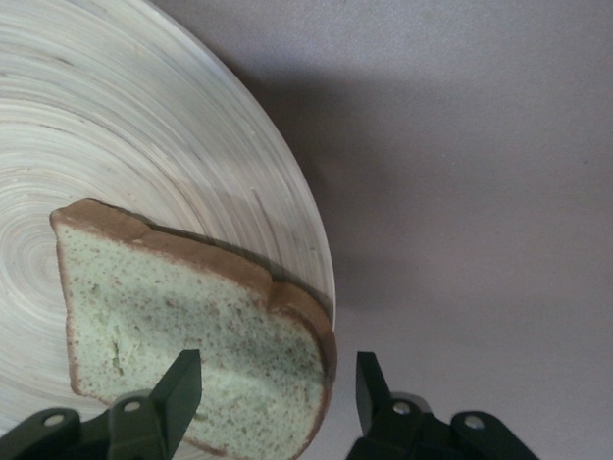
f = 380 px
Prompt: Which has more distance from the camera: pixel (415, 386) or pixel (469, 97)?
Response: pixel (415, 386)

Prompt: Who's closer to the camera, pixel (76, 398) or pixel (263, 33)?
Response: pixel (263, 33)

Prompt: Measure how far pixel (469, 97) and pixel (415, 386) are from each other.
Response: ~6.8 inches

Prompt: In the actual world, pixel (289, 46) is how far from pixel (76, 398)?
Response: ~9.7 inches

Prompt: depth of pixel (289, 46)
Response: ~6.5 inches

